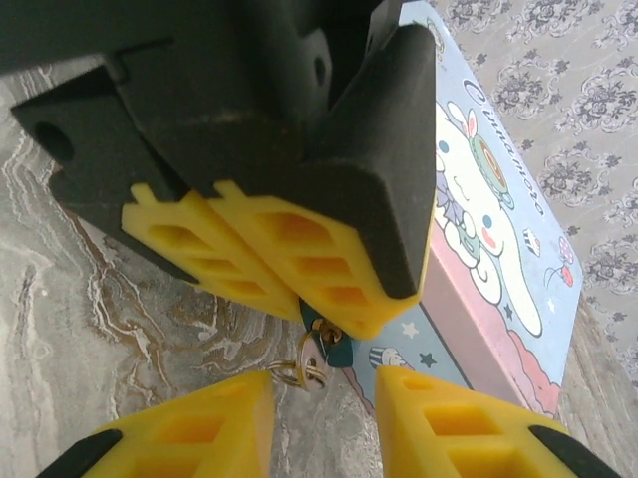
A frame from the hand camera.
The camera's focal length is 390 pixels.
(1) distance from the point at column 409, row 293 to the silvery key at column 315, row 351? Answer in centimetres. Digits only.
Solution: 4.0
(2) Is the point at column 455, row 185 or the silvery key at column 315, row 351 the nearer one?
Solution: silvery key at column 315, row 351
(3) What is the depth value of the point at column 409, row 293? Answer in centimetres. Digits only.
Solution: 6.7
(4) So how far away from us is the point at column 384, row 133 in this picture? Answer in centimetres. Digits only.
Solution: 4.5
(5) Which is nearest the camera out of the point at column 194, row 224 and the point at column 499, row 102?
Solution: point at column 194, row 224
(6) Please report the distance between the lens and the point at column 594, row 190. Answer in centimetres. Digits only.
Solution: 43.5
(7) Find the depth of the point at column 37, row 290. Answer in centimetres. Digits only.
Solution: 11.4
